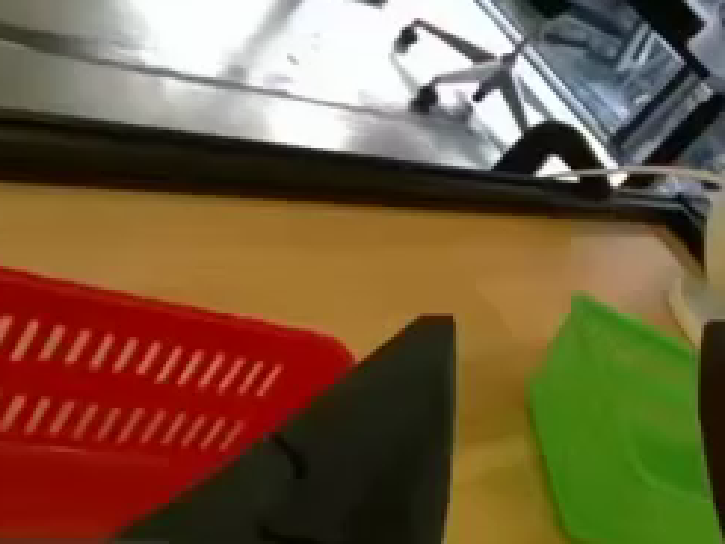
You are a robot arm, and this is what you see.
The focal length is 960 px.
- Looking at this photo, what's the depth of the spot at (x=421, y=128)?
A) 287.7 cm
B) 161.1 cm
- A
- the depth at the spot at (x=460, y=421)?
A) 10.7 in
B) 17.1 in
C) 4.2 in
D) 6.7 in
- B
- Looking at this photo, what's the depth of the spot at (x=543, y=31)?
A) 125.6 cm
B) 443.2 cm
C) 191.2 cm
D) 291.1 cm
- D
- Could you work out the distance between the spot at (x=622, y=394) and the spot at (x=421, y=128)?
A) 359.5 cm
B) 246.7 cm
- B
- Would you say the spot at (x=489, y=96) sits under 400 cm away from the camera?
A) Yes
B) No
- A
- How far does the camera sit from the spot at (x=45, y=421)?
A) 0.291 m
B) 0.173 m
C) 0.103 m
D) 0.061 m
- A
